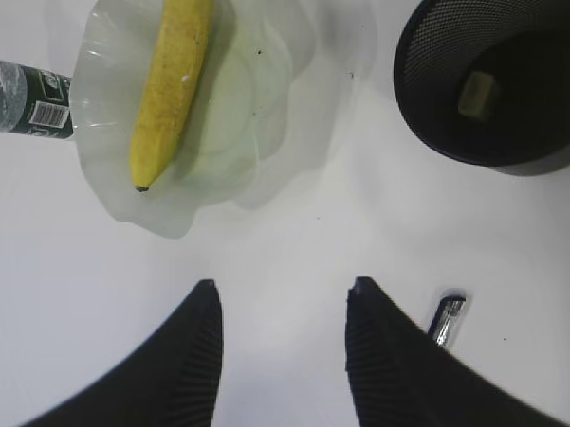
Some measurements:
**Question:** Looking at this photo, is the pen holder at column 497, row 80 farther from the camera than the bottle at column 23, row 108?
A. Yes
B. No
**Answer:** B.

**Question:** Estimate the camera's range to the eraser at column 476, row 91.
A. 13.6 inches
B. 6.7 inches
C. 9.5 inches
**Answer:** C.

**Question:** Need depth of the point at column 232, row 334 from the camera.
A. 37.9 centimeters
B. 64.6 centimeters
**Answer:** A.

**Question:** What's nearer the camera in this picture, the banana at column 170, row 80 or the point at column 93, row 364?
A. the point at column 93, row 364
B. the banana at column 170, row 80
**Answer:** B.

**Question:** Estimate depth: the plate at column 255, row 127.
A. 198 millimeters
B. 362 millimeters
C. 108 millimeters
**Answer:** B.

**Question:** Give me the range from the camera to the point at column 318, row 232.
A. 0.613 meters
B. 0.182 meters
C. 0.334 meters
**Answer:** C.

